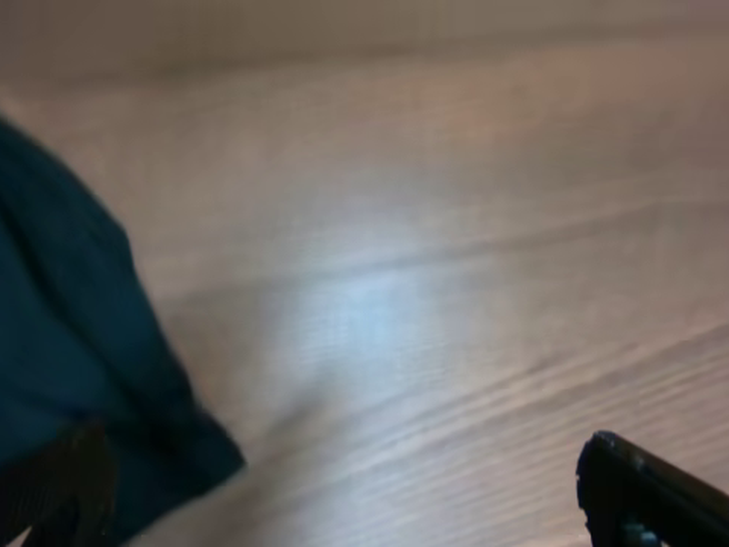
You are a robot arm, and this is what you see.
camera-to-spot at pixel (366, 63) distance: 386 mm
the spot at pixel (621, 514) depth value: 83 mm
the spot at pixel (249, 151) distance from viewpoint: 360 mm
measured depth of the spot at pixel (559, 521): 347 mm
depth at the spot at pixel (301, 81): 376 mm
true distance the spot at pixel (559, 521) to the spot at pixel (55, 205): 408 mm
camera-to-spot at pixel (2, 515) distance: 64 mm
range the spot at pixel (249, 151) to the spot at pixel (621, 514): 332 mm
